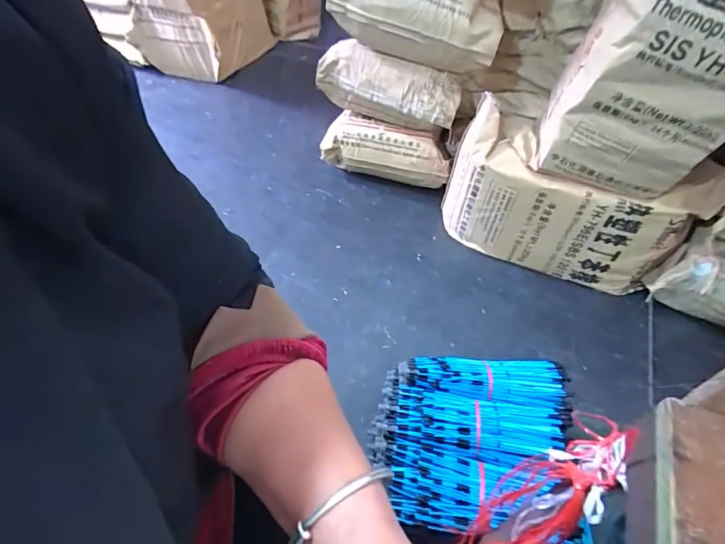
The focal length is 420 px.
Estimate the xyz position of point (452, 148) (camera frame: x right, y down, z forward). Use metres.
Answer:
(0.346, -0.473, 1.630)

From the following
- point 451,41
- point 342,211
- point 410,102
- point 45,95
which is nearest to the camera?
point 45,95

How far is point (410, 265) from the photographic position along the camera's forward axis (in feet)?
4.836

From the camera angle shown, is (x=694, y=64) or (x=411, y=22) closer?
(x=694, y=64)

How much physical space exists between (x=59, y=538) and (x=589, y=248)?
1437 millimetres

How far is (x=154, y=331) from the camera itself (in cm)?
16.5

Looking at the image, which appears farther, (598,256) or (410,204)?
(410,204)

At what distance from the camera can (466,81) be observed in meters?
1.480

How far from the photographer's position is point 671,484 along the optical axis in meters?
0.255

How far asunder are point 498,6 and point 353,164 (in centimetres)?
76.8

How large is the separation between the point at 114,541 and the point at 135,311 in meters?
0.075

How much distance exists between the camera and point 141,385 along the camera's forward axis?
0.153 meters

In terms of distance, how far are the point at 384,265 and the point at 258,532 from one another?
47.26 inches

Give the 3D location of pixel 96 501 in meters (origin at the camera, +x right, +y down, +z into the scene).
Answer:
(-0.085, 0.073, 0.135)

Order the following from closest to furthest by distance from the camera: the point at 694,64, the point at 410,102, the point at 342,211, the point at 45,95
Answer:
the point at 45,95, the point at 694,64, the point at 410,102, the point at 342,211

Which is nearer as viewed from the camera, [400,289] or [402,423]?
[402,423]

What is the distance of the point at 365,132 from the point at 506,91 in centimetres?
53.5

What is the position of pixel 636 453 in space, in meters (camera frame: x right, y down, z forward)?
(0.192, 0.127, 0.296)

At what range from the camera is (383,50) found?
1.487 meters

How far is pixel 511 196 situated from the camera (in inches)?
51.15

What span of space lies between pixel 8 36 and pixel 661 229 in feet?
4.820

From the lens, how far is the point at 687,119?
0.973 m

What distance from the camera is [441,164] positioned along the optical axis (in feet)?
5.271
